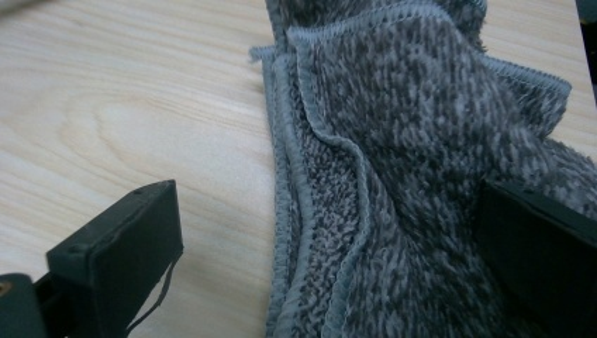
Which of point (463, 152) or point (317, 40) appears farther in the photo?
point (317, 40)

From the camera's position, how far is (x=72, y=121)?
123 mm

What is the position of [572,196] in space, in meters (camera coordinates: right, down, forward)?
(0.070, 0.007, 0.077)

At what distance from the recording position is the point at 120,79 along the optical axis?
0.438 ft

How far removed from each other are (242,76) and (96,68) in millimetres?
65

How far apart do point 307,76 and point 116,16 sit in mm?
114

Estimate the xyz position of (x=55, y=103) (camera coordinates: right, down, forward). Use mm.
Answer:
(-101, -27, 126)

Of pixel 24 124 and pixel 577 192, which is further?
pixel 24 124

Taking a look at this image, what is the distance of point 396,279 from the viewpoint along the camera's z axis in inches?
3.22

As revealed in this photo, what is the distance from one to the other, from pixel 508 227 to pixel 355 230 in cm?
3.7

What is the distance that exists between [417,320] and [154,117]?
11.8 centimetres

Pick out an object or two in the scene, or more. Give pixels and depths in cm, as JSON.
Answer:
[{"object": "grey cloth", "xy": [409, 175], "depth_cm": 9.0}]

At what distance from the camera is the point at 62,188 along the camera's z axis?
11.0cm

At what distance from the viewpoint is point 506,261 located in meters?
0.073

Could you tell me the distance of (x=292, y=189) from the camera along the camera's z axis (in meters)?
0.097

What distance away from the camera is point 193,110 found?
0.128 meters

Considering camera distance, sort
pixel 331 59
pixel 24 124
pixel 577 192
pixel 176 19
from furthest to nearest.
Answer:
pixel 176 19, pixel 24 124, pixel 331 59, pixel 577 192

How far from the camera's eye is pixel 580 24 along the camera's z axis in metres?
0.170
